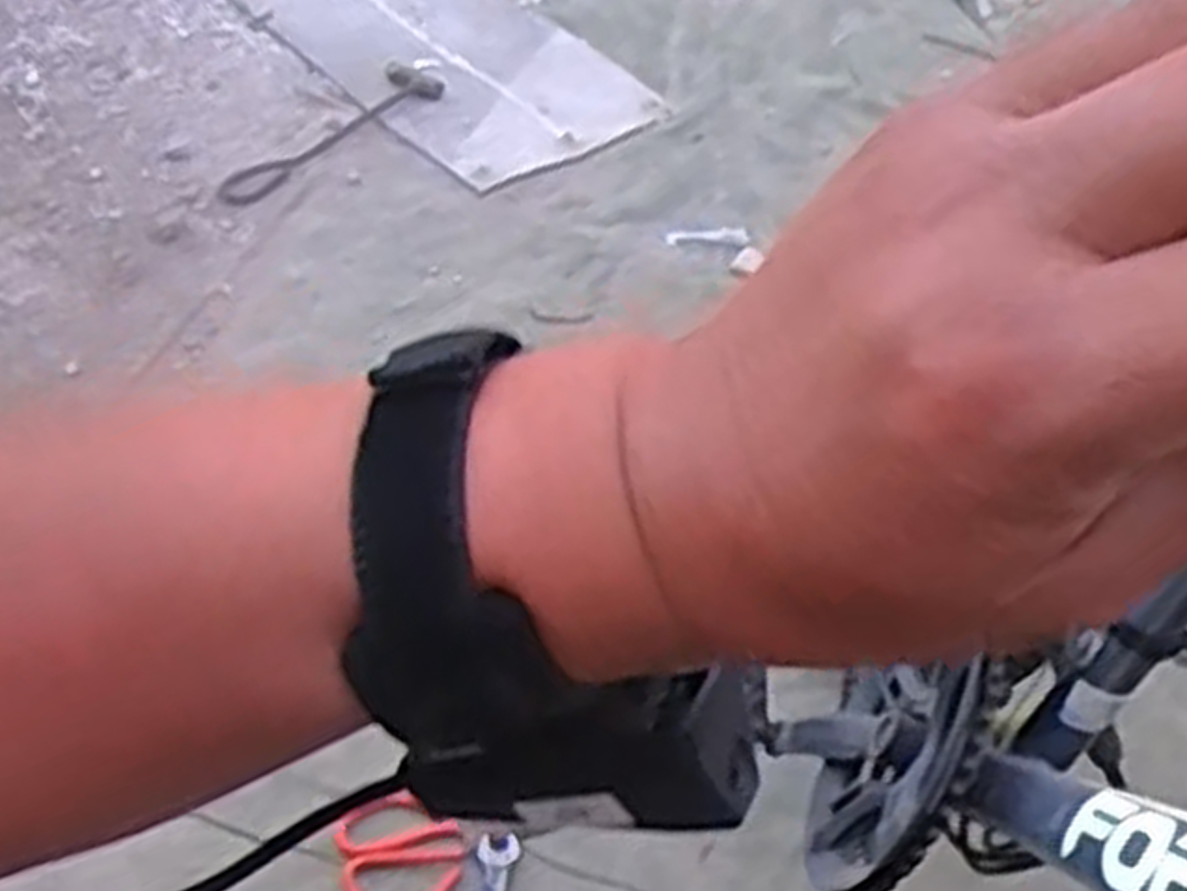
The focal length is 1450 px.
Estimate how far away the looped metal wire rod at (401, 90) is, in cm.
164.8
